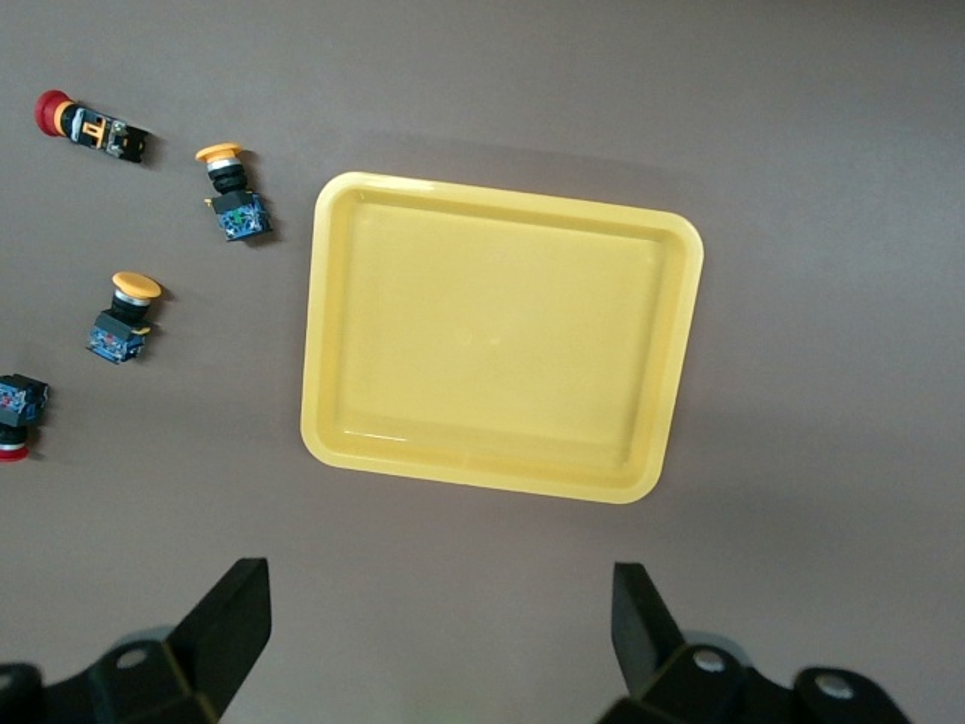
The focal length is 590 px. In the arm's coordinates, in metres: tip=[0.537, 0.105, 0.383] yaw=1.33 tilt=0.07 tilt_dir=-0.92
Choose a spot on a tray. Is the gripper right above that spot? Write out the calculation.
Tray: at (498, 332)
Going straight down, the gripper lands at: (488, 358)
Offset right in the picture ≈ 0.010 m
Offset up in the picture ≈ 0.024 m
Picture right, in the arm's axes = (cos(yaw), sin(yaw)) = (cos(1.33), sin(1.33)) = (0.238, 0.971)
Picture up, in the arm's axes = (-sin(yaw), cos(yaw)) = (-0.971, 0.238)
Move = offset right × picture right + offset up × picture up = 0.010 × (0.238, 0.971) + 0.024 × (-0.971, 0.238) = (-0.021, 0.015) m
Goal = tip + move = (0.537, 0.105) + (-0.021, 0.015) = (0.516, 0.120) m
Distance to move = √((-0.021)² + 0.015²) = 0.026 m
Lined up (within 0.02 m)? 0.026 ≥ 0.02, so no
